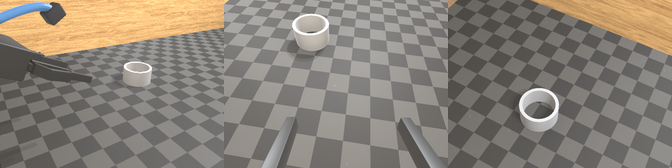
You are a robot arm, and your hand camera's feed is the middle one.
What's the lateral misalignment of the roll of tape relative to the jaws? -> left: 0.086 m
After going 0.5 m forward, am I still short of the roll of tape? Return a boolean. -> false
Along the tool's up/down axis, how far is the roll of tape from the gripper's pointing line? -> up: 0.038 m
